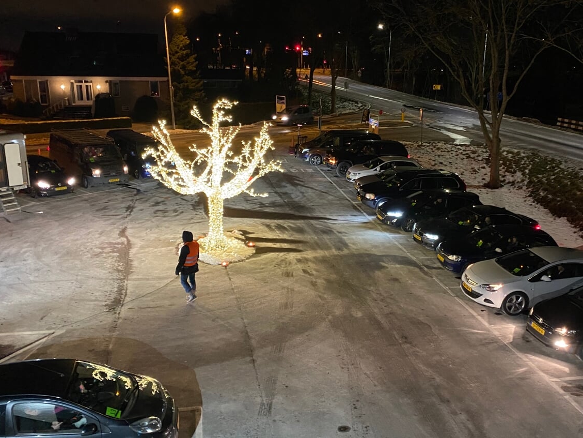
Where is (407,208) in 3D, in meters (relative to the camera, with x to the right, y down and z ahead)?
(4.03, -0.38, 17.83)

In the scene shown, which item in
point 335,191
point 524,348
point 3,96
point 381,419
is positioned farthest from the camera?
point 3,96

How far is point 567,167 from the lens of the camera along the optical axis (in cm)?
2369

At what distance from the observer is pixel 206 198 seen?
22.4 metres

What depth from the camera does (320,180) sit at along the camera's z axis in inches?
999

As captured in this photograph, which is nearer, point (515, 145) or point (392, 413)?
point (392, 413)

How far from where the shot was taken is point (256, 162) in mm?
15436

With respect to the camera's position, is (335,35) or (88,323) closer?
(88,323)

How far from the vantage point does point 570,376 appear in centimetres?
929

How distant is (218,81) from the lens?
64761 millimetres

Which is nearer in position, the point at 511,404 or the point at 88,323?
the point at 511,404

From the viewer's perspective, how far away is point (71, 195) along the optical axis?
75.1 feet

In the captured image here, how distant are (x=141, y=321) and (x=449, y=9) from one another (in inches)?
726

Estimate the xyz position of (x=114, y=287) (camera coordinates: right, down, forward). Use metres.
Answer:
(-4.44, 1.73, 13.31)

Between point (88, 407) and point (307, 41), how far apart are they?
2402 inches

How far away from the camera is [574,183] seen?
851 inches

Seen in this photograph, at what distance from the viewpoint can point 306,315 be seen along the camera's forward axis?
11592 millimetres

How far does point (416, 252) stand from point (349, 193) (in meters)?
7.48

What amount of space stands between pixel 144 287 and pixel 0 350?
367cm

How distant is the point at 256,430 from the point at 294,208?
43.8 ft

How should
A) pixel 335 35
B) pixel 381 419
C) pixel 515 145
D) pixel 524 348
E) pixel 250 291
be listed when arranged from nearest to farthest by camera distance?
pixel 381 419 < pixel 524 348 < pixel 250 291 < pixel 515 145 < pixel 335 35

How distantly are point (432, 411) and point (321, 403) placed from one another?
179cm

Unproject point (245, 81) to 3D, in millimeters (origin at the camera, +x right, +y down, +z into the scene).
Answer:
(-5861, -17584, 66906)
